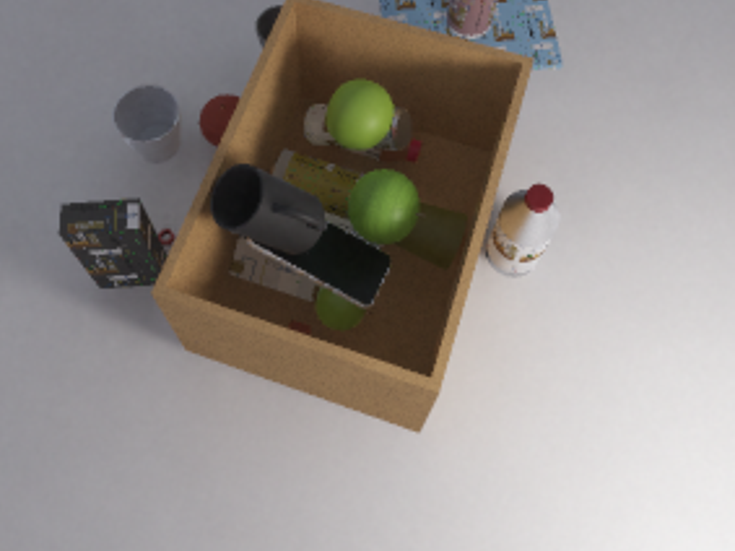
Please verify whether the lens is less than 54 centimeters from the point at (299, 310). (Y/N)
N.
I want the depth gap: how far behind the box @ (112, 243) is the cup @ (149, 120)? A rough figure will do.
~20 centimeters.
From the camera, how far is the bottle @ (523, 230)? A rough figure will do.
~98 centimeters.
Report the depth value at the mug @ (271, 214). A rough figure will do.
~85 centimeters.
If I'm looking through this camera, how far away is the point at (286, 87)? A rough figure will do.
~108 centimeters.
